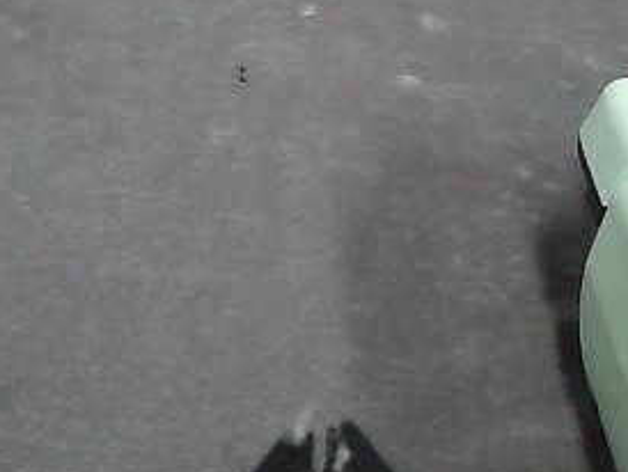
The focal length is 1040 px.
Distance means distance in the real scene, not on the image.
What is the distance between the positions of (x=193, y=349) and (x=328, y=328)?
43 mm

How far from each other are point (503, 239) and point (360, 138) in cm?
8.0

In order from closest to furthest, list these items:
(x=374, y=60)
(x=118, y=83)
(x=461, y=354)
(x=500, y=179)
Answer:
(x=461, y=354)
(x=500, y=179)
(x=118, y=83)
(x=374, y=60)

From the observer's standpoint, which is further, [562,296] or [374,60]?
[374,60]

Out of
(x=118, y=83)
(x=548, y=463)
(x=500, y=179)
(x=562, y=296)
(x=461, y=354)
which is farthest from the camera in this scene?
(x=118, y=83)

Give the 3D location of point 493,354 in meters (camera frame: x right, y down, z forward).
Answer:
(0.055, 0.036, 0.318)

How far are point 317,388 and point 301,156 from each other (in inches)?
5.01

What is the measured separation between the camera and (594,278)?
0.287 m

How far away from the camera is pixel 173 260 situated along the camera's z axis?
1.112ft

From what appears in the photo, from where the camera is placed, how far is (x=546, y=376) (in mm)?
312

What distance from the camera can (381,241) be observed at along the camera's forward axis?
14.18 inches

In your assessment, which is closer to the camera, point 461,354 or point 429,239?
point 461,354

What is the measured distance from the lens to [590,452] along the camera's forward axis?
288 millimetres

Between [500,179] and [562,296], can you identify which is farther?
[500,179]

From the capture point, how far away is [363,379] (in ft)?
0.995

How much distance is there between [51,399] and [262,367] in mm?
59

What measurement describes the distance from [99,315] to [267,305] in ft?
0.167

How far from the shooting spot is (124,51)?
0.460m

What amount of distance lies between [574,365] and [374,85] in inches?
7.24

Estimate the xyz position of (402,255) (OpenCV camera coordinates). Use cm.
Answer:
(3.0, 0.7, 35.5)

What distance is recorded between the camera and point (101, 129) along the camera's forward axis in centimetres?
40.3

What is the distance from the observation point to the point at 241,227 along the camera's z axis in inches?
14.14

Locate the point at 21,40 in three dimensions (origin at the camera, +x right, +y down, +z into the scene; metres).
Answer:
(-0.129, -0.086, 0.458)
